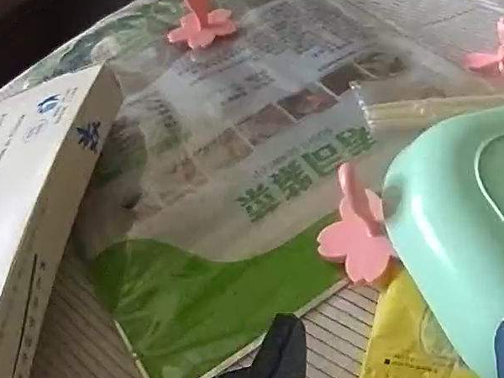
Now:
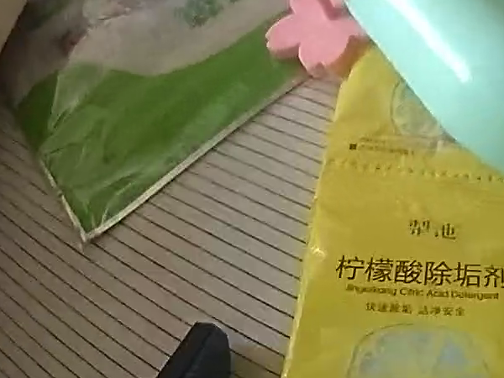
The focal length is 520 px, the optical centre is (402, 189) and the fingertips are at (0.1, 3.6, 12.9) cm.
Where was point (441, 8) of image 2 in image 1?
[466, 254]
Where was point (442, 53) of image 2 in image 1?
[463, 293]
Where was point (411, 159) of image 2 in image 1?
[433, 375]
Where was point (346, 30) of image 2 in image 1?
[387, 250]
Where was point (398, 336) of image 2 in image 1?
out of view
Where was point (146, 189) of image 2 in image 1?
[213, 367]
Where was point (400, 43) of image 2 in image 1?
[430, 279]
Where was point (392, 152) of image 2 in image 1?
[418, 369]
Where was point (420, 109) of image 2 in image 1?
[442, 336]
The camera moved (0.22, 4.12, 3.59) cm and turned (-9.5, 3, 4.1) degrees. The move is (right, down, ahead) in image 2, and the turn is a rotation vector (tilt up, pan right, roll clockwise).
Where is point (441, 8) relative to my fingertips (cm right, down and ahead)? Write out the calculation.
In image 1: (466, 254)
Lens distortion: small
Corrected for the turn = (466, 254) rotated by (9.5, -3, -4.1) degrees = (440, 164)
Shift in y = 164 - 8 = 156 px
Pixels from centre = 164 - 189 = -25 px
Depth = (focal length * move down - pixels from centre * move ahead) / shift = (520 * 4.12 - (-25) * 3.59) / 156 = (2142.4 - (-89.75)) / 156 = 2232.15 / 156 = 14.3 cm
Right of the camera: about 1.1 cm
Down from the camera: about -5.2 cm
From the fingertips = (right, down, depth) - fingertips = (1.1, -5.2, 14.3) - (0.1, 3.6, 12.9) = (1.0, -8.8, 1.4) cm
Would the fingertips close on that exact spot? no
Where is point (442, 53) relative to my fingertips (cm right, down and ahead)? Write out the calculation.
In image 1: (463, 293)
Lens distortion: small
Corrected for the turn = (463, 293) rotated by (9.5, -3, -4.1) degrees = (439, 202)
Shift in y = 202 - 53 = 149 px
Pixels from centre = 202 - 189 = 13 px
Depth = (focal length * move down - pixels from centre * move ahead) / shift = (520 * 4.12 - 13 * 3.59) / 149 = (2142.4 - 46.67) / 149 = 2095.73 / 149 = 14.1 cm
Right of the camera = (x - centre x) * depth / focal length = (442 - 402) * 14.1 / 520 = 1.1 cm
Down from the camera = (y - centre y) * depth / focal length = (53 - 189) * 14.1 / 520 = -3.7 cm
From the fingertips = (right, down, depth) - fingertips = (1.1, -3.7, 14.1) - (0.1, 3.6, 12.9) = (1.0, -7.3, 1.2) cm
Would the fingertips close on that exact spot? no
